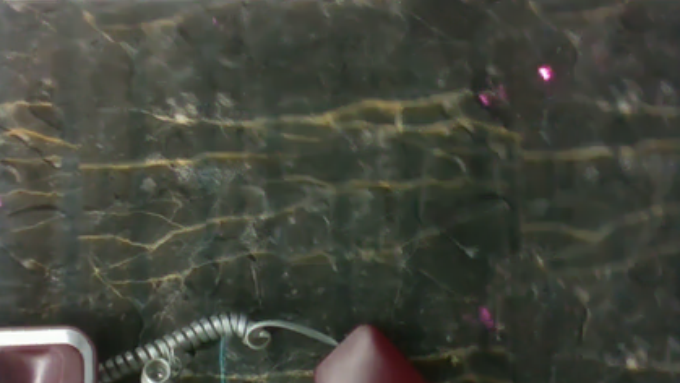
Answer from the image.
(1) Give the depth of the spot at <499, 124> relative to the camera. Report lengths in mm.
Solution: That's 433 mm.
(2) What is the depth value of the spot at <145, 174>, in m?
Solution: Roughly 0.411 m from the viewpoint.
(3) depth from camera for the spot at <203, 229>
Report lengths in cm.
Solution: 41.4 cm, roughly.
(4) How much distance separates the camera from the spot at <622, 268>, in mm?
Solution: 437 mm.
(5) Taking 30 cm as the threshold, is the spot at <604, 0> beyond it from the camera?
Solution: yep
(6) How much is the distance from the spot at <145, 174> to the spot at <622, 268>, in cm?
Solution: Around 27.9 cm.
